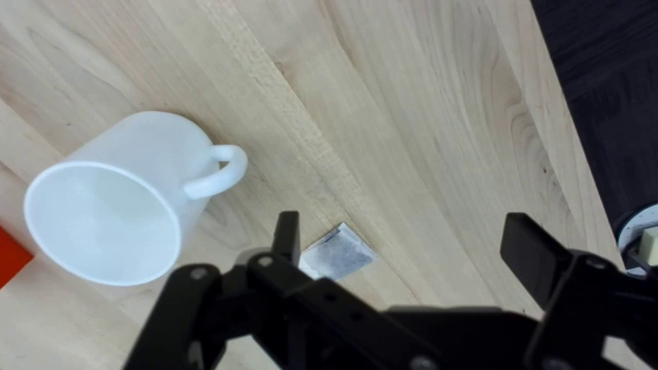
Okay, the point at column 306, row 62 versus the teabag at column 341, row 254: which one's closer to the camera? the point at column 306, row 62
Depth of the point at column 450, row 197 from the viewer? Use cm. 29.0 cm
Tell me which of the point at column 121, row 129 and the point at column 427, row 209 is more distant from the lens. the point at column 427, row 209
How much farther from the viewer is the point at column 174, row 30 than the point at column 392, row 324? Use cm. 15.4 cm
